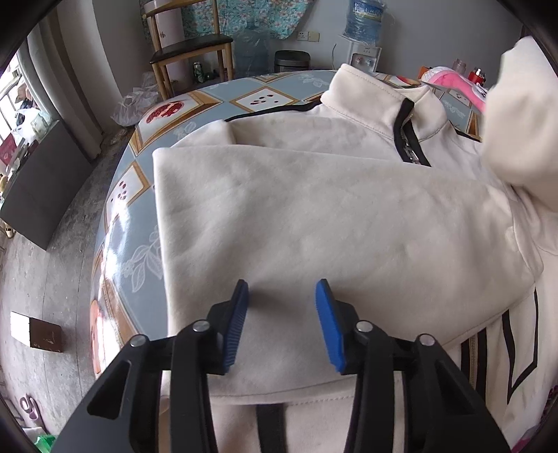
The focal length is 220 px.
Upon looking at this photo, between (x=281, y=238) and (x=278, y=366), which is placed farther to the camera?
(x=281, y=238)

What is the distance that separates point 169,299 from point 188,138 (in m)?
0.150

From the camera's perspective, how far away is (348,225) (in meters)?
0.144

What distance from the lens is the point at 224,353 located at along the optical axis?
0.066 m

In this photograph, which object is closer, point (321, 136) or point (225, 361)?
point (225, 361)

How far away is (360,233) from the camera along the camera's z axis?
0.464 ft

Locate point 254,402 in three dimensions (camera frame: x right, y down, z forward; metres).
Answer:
(-0.013, 0.085, 0.083)

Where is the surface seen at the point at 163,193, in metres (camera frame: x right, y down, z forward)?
(-0.091, -0.032, 0.149)

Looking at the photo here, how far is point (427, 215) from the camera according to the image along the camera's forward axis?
145mm

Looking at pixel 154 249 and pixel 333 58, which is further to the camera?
pixel 333 58

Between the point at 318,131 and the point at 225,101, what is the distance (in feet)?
0.465

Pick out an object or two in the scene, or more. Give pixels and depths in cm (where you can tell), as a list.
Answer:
- wooden chair [188, 49]
- cream zip-up jacket [313, 216]: 14.7 cm
- water dispenser [363, 52]
- patterned table [139, 222]: 15.6 cm
- concrete floor [45, 265]

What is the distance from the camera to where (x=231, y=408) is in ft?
0.290

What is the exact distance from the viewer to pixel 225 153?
0.526 ft

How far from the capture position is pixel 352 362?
0.209ft

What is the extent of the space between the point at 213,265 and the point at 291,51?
5.339 ft

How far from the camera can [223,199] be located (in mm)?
148

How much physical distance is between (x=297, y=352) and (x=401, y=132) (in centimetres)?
24.1
